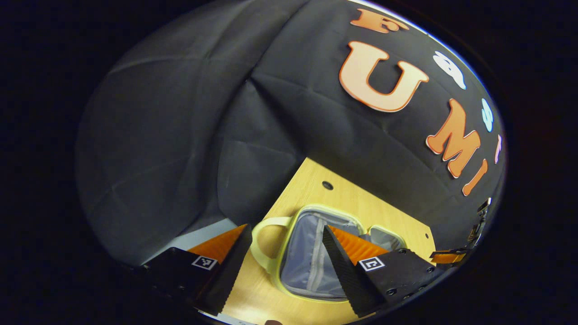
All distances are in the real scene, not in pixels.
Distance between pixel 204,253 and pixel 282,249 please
~7.8 in

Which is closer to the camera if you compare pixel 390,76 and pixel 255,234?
pixel 255,234

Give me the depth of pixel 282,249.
~9.1 in

